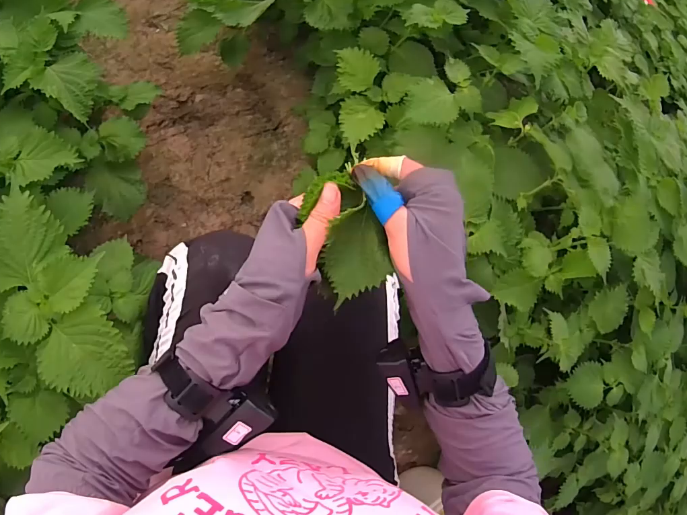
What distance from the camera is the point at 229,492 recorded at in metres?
0.228

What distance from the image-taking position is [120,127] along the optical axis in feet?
1.769

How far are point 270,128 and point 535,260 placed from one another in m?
0.619

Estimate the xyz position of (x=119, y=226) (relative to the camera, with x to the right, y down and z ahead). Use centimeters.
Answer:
(-43.1, -6.5, 72.4)

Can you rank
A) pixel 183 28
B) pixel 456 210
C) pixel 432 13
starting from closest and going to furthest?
pixel 456 210 → pixel 432 13 → pixel 183 28

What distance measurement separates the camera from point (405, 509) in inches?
9.92

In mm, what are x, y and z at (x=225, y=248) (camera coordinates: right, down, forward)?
(-121, -10, 414)

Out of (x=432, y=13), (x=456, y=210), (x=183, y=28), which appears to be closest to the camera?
(x=456, y=210)

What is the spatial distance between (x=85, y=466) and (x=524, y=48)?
0.703 m

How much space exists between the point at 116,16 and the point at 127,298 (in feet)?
1.399

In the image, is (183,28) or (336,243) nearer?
(336,243)

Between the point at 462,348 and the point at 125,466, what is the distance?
282 mm

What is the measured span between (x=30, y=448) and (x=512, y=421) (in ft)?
1.581

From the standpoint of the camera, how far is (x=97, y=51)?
757mm

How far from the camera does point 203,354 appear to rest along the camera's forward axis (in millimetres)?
281

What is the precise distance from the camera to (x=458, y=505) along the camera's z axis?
331mm

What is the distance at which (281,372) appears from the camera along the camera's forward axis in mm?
503

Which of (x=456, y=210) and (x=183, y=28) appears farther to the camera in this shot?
(x=183, y=28)

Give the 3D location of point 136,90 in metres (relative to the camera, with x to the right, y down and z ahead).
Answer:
(-0.337, -0.294, 0.604)

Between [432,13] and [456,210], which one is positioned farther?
[432,13]

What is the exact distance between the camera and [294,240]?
301 millimetres

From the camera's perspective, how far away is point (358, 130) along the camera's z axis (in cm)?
58.7

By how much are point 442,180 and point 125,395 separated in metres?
0.297
